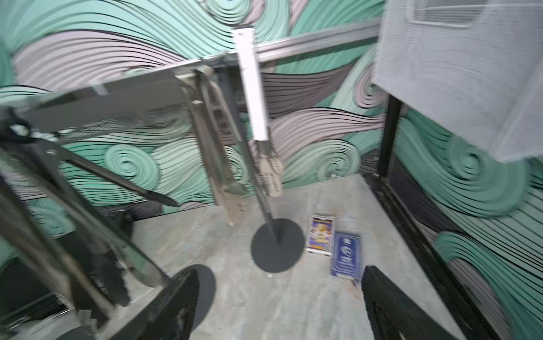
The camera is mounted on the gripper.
In the real world, how long is the blue box at (346, 268)? Give it in cm. Digits only. -> 9
Camera-to-blue box at (346, 268) range? Give it in cm. Digits only. -> 41
